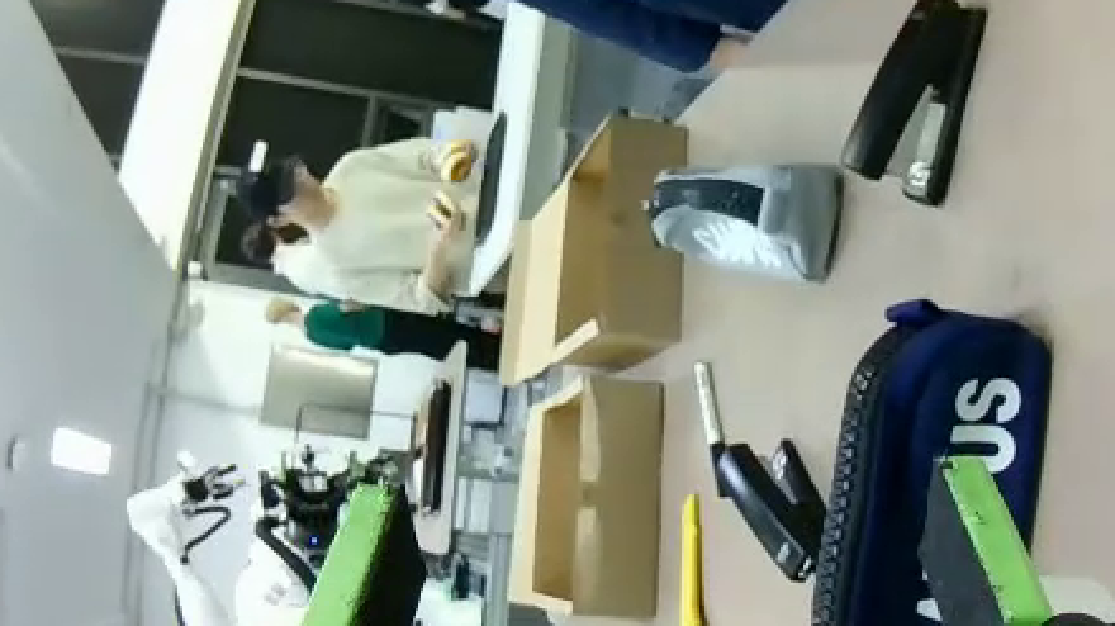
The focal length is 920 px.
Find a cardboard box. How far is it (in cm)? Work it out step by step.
Position in the image: (594, 454)
Edge pixels: (582, 615), (594, 377)
Size in the image = √((594 − 582)² + (615 − 377)²) = 238 px
Actual size ≈ 23.8 cm
Depth = focal length × actual size / size in the image = 920 × 23.8 / 238 = 92.0 cm
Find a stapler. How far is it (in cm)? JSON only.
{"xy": [931, 62], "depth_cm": 50.0}
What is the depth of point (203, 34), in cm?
680.2
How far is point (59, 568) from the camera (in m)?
3.82
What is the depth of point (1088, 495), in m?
0.37
